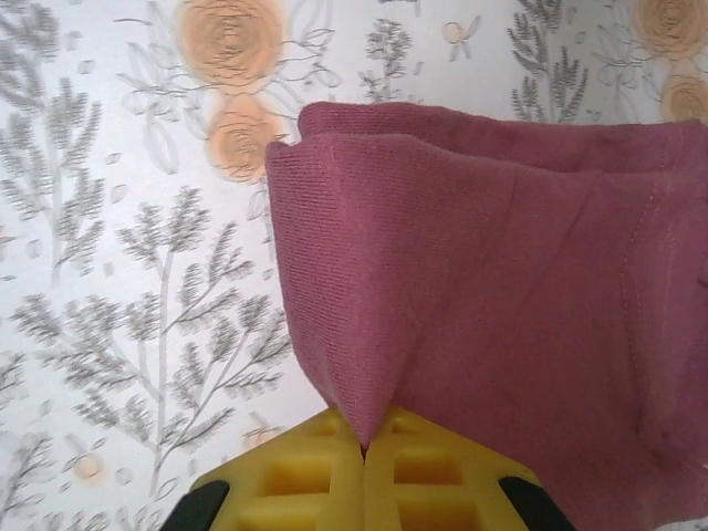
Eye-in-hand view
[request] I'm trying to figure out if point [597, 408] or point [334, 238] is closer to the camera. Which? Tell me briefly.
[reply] Point [334, 238] is closer.
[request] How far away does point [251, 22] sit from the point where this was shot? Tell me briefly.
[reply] 17 centimetres from the camera.
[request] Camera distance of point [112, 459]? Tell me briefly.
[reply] 17 centimetres from the camera.
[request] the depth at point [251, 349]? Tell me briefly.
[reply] 17 centimetres from the camera.
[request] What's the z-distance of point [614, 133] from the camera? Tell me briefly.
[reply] It's 17 centimetres away.
